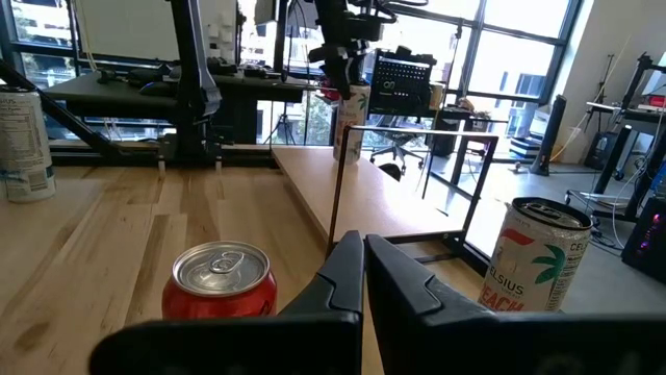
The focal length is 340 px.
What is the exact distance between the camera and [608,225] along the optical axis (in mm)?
2840

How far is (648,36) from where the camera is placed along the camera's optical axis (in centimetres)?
436.2

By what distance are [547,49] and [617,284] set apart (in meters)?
3.425

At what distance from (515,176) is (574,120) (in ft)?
4.819

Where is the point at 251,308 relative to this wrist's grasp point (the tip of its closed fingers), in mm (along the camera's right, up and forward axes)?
(-58, -45, 70)

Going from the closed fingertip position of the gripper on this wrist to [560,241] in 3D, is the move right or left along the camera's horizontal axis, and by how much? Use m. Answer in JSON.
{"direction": "right", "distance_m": 0.139}

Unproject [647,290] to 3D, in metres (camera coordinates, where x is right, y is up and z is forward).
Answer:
(1.893, -0.623, 2.064)

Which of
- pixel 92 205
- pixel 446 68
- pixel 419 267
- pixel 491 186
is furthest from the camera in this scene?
pixel 446 68

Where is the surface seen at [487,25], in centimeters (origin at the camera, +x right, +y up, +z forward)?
(173.0, 191.7, 394.2)

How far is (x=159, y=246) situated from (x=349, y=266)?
412 mm

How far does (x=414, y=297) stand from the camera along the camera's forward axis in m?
0.064

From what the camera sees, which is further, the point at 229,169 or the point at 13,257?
the point at 229,169

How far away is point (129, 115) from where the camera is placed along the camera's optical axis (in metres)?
0.978

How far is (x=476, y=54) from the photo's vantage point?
13.236 ft

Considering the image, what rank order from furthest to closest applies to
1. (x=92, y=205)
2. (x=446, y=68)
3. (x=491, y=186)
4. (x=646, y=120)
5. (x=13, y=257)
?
(x=446, y=68), (x=491, y=186), (x=646, y=120), (x=92, y=205), (x=13, y=257)

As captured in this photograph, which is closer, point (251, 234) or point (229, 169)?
point (251, 234)

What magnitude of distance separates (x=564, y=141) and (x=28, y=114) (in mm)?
5571

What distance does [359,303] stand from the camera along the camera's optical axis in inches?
2.46

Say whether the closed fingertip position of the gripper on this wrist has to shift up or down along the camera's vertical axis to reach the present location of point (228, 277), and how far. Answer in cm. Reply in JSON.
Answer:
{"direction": "down", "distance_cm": 3.1}

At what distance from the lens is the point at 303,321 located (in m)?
0.035

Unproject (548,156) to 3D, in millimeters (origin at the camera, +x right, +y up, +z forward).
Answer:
(2623, 403, 4222)

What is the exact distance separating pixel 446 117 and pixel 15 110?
8.794 feet

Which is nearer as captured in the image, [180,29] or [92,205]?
[92,205]

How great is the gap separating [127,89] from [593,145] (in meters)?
5.765

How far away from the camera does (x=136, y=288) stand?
1.127 ft

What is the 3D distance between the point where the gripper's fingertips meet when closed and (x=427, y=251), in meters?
0.399

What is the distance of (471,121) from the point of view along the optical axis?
299.1cm
